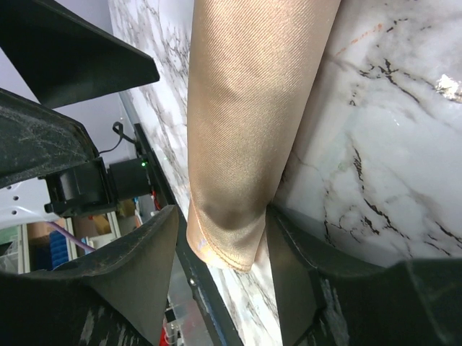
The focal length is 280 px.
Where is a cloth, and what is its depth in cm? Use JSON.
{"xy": [257, 50], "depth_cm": 8.4}
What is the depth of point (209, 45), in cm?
9.2
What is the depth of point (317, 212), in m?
0.118
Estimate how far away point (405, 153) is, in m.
0.078
